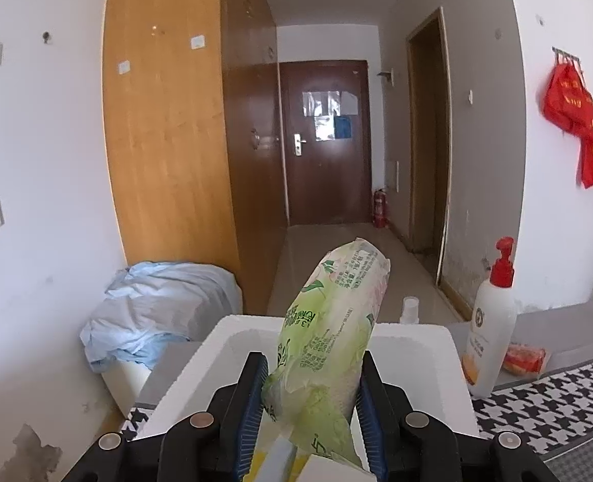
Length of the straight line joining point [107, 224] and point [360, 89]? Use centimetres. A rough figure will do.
316 centimetres
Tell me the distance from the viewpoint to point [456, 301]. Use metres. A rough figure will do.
1.81 metres
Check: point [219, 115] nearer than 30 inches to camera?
No
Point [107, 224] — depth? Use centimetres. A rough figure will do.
124 centimetres
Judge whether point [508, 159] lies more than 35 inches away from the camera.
Yes
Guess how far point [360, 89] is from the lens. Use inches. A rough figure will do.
132 inches
